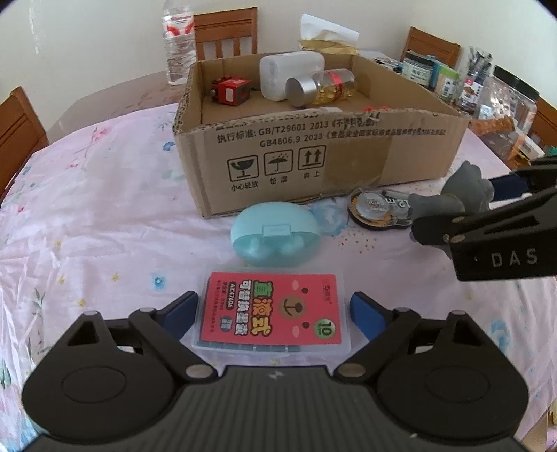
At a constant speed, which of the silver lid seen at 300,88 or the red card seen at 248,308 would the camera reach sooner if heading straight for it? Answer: the red card
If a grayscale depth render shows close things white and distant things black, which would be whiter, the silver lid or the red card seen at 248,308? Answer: the red card
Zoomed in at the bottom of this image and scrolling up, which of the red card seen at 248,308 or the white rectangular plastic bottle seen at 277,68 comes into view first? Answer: the red card
